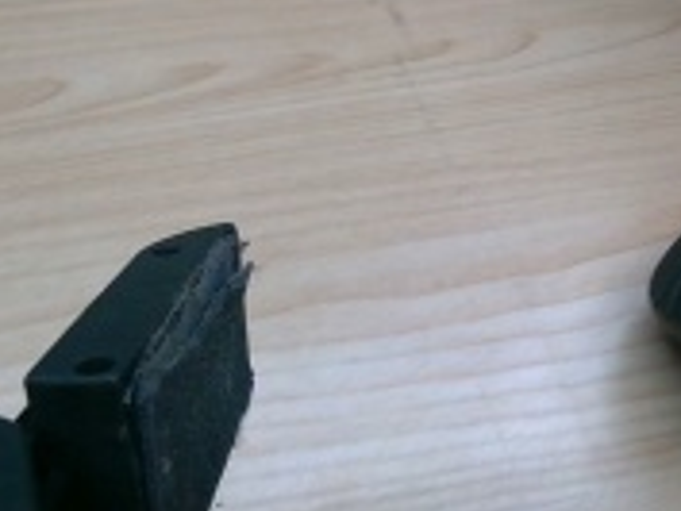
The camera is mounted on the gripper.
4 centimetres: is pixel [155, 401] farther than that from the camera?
yes
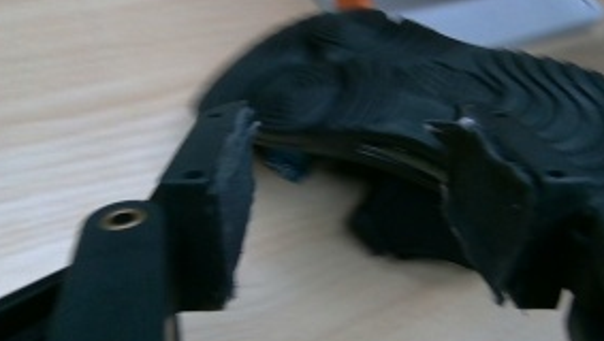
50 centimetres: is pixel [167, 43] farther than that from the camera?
no
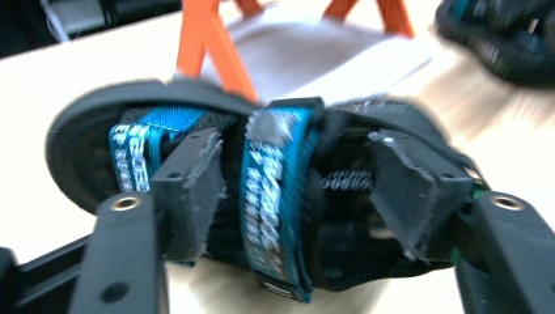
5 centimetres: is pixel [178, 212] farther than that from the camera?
yes
